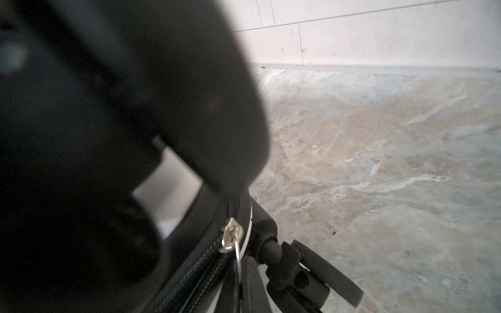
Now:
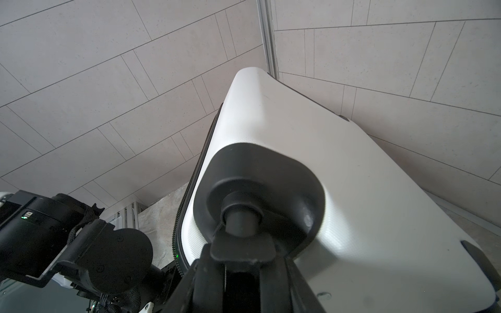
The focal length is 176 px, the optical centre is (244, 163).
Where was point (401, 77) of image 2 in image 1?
out of view
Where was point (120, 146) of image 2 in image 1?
out of view
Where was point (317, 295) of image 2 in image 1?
moved
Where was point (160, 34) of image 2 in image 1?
out of view
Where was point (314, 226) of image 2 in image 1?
moved
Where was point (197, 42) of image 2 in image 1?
out of view
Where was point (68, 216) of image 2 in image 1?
moved
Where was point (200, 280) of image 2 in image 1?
on the gripper
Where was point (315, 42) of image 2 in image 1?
out of view
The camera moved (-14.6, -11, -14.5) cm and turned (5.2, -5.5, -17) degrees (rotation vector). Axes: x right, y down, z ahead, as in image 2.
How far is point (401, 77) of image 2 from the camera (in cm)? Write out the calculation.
Same point in image 1: out of view, so can't triangulate
Depth by eye ≈ 38.3 cm
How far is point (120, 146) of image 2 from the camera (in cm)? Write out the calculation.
Same point in image 1: out of view, so can't triangulate
Depth by eye ≈ 61.9 cm
